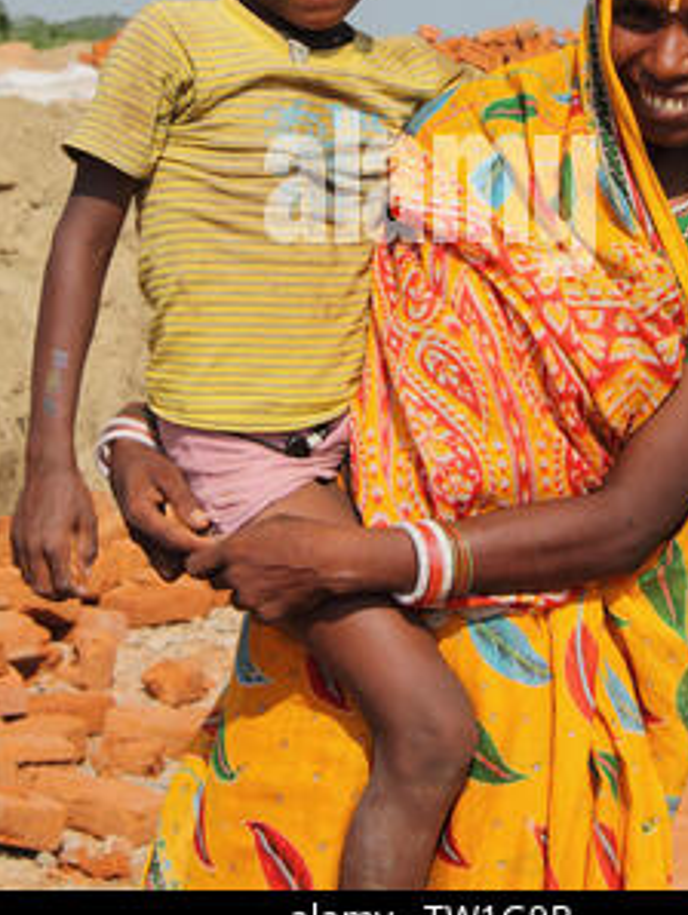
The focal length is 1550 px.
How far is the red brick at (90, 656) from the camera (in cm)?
545.7
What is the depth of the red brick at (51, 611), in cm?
582.8
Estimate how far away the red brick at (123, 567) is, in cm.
630.7
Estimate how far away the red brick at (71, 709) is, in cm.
503.9
